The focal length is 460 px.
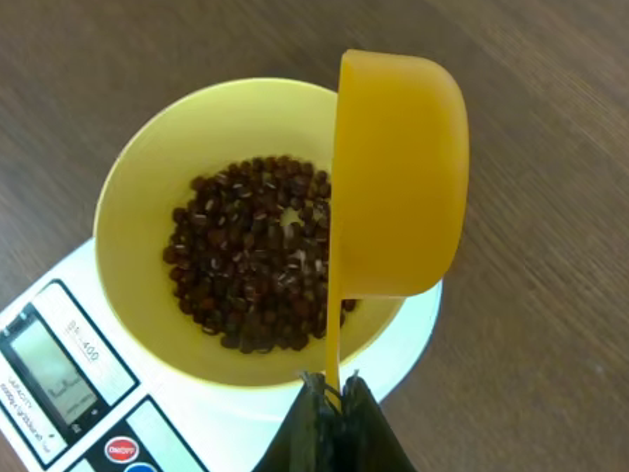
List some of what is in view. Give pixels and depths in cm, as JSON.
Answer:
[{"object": "bowl", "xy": [127, 210], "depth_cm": 18.2}, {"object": "scoop", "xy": [403, 176], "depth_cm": 9.9}, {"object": "beans", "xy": [253, 253], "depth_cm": 20.3}]

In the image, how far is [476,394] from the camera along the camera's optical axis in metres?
0.228

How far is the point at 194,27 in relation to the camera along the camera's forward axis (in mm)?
298

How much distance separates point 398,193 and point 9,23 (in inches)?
12.64

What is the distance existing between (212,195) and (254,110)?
0.043 metres

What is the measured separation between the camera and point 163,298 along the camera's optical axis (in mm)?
186

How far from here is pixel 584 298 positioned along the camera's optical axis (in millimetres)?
241

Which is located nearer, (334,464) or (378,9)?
(334,464)

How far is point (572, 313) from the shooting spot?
239mm

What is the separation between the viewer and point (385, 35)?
29.4 centimetres

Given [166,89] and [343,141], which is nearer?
[343,141]

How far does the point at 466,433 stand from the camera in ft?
0.732

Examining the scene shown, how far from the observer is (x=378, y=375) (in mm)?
197

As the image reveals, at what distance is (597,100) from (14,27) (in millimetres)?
376

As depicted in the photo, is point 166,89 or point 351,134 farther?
point 166,89

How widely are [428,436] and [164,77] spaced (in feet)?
0.840

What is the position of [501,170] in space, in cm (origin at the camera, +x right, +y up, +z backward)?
(11.2, 3.9, -26.4)

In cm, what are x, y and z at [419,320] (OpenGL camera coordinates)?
(4.7, -3.8, -20.3)
